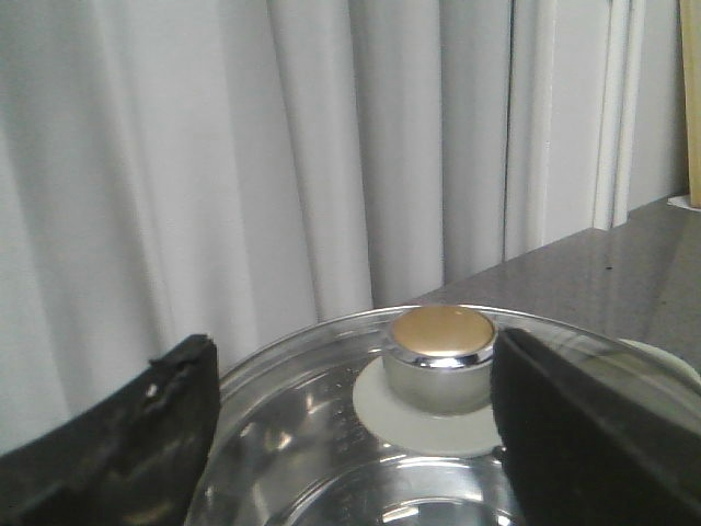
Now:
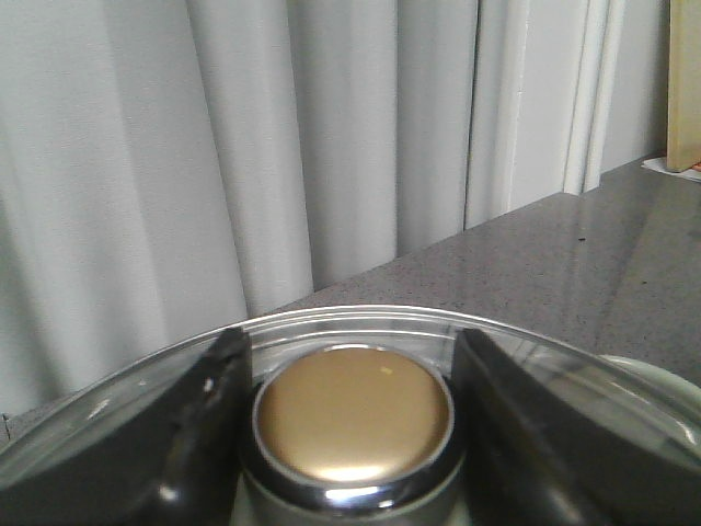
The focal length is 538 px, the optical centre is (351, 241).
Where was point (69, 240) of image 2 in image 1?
[192, 267]
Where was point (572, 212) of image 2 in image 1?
[601, 244]
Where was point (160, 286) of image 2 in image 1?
[255, 305]
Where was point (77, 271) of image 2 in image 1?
[195, 291]
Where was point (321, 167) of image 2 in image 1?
[379, 208]
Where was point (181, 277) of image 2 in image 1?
[271, 298]
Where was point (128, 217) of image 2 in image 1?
[235, 249]
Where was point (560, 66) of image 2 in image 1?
[583, 118]
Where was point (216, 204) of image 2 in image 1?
[299, 238]
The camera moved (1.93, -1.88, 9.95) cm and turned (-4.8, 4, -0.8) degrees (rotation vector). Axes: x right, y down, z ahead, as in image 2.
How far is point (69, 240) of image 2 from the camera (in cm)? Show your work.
Same point in image 1: (192, 267)
Lens distortion: small
With the camera's turn undone = (192, 267) rotated by (4.8, -4, 0.8) degrees = (150, 219)
Disparity in x = 150 - 69 = 81 px
Pixels from centre = 150 - 351 = -201 px
Depth = (focal length * move right - pixels from centre * move ahead) / disparity = (538 * 1.93 - (-201) * 9.95) / 81 = (1038.34 - (-1999.95)) / 81 = 3038.29 / 81 = 37.5 cm
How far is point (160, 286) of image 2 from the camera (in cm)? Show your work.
Same point in image 1: (255, 305)
Lens distortion: small
With the camera's turn undone = (255, 305) rotated by (4.8, -4, 0.8) degrees = (216, 259)
Disparity in x = 216 - 160 = 56 px
Pixels from centre = 216 - 351 = -135 px
Depth = (focal length * move right - pixels from centre * move ahead) / disparity = (538 * 1.93 - (-135) * 9.95) / 56 = (1038.34 - (-1343.25)) / 56 = 2381.59 / 56 = 42.5 cm
